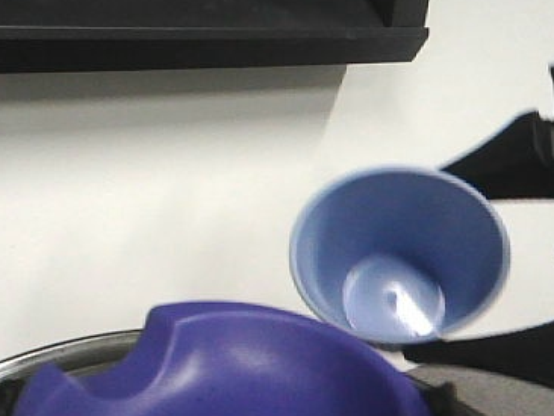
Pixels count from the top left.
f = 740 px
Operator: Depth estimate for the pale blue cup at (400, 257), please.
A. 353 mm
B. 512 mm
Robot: A
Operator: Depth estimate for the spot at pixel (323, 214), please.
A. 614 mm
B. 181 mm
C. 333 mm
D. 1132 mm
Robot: C
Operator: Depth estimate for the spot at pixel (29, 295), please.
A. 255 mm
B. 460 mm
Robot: B
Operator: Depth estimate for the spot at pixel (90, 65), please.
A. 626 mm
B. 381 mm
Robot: B
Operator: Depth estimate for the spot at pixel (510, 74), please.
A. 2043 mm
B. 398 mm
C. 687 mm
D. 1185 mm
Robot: C
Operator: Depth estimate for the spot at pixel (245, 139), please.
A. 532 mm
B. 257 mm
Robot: A
